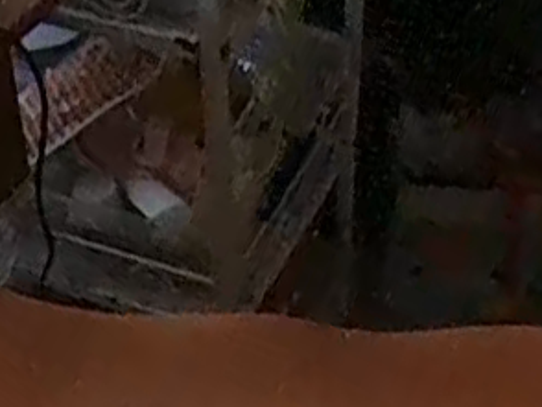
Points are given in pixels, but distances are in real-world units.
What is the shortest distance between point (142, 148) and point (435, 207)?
424 mm

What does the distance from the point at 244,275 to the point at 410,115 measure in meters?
0.477

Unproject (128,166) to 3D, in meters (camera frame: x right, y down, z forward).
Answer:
(-0.131, -0.034, 0.935)

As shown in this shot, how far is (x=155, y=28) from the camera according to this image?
0.715 metres

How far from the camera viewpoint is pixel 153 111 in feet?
3.088

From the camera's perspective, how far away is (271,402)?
0.845ft

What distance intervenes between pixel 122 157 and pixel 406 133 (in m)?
0.494

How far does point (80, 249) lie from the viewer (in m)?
0.906

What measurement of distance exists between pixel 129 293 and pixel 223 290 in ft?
0.296

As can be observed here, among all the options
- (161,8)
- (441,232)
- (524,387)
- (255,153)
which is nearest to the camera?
(524,387)

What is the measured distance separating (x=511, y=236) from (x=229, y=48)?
2.093 ft

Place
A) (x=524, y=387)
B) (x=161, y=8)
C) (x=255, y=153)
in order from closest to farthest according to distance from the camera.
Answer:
(x=524, y=387) < (x=161, y=8) < (x=255, y=153)

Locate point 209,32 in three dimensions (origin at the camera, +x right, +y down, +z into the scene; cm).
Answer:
(-4.2, -11.8, 70.0)

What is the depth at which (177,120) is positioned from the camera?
0.941 metres

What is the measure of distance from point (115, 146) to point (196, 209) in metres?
0.110

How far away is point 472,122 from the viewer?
131.9 centimetres

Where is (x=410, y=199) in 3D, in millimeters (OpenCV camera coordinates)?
(160, -5, 1198)

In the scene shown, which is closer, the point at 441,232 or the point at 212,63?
the point at 212,63

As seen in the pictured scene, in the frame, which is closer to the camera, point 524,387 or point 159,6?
point 524,387

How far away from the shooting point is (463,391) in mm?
275

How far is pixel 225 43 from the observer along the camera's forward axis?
28.20 inches

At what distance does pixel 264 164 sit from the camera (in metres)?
0.893

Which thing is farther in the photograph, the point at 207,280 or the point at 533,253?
the point at 533,253
